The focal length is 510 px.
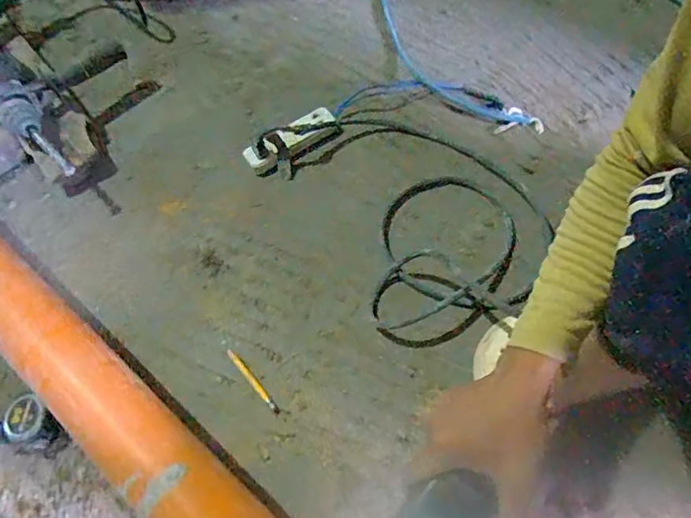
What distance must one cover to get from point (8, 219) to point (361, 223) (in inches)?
20.13

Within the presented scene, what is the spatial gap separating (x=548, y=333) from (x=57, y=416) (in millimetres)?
500

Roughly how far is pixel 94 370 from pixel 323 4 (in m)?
0.679

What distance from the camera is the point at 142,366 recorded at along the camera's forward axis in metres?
0.572

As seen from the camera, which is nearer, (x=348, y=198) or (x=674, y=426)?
(x=674, y=426)

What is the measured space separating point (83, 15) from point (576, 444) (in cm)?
114.2

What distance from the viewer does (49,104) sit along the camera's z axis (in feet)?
2.564

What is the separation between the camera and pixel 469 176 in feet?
2.423

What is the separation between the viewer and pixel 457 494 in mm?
393

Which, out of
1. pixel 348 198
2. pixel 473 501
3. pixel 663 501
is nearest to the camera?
pixel 473 501

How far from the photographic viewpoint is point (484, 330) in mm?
593

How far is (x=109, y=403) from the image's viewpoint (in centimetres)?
54.4

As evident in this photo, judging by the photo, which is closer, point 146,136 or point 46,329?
point 46,329

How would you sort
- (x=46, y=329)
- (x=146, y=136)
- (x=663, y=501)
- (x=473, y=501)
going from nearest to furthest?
(x=473, y=501)
(x=663, y=501)
(x=46, y=329)
(x=146, y=136)

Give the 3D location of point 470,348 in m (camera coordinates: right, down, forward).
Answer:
(0.147, 0.105, 0.588)

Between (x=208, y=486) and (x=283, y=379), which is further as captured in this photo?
(x=283, y=379)

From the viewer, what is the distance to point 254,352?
2.003 feet

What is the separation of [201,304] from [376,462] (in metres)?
0.289

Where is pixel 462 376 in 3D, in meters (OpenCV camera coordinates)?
(0.133, 0.133, 0.572)

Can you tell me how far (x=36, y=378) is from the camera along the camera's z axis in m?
0.546

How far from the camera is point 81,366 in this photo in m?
0.545

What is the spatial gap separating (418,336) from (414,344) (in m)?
0.012

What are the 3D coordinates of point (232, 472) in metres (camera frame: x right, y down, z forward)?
(-0.116, 0.220, 0.526)
